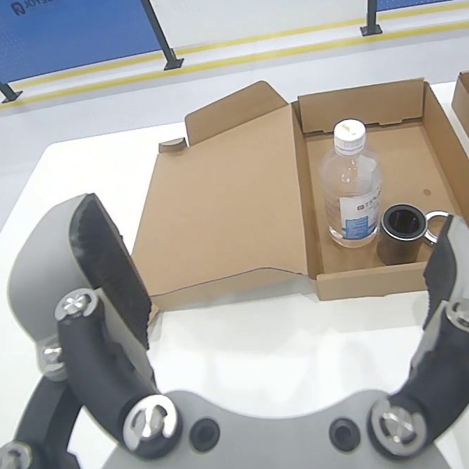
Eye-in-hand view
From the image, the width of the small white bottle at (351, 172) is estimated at 0.060 meters.
